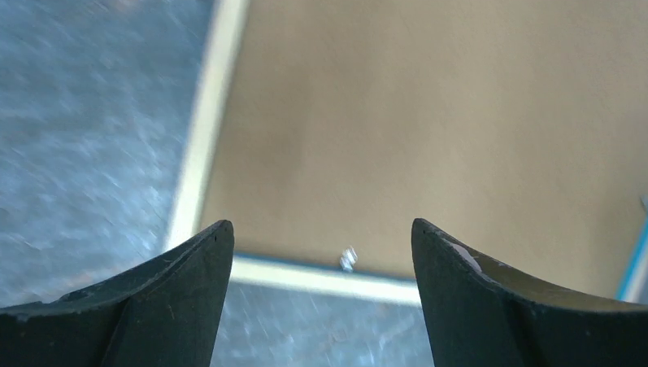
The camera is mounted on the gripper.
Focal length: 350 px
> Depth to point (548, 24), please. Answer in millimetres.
That's 280 mm.
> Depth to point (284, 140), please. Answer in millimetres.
That's 245 mm.
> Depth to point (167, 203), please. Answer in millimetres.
That's 234 mm.
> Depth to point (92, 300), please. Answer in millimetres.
That's 70 mm.
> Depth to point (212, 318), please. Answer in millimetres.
That's 119 mm.
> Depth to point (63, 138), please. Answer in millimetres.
That's 212 mm.
